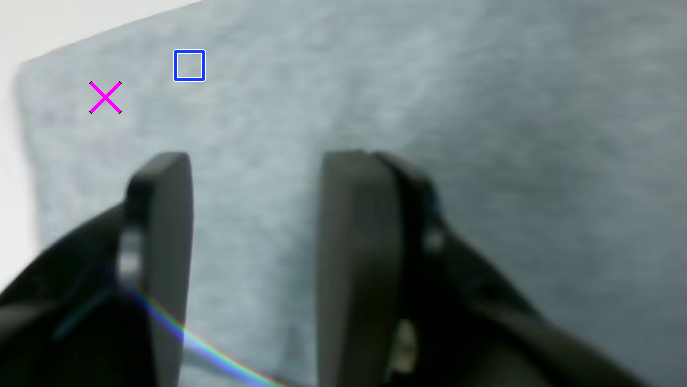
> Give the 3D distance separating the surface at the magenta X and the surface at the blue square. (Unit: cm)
3.5 centimetres
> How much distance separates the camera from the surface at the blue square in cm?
23.5 centimetres
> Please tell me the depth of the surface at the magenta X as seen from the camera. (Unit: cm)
23.2 centimetres
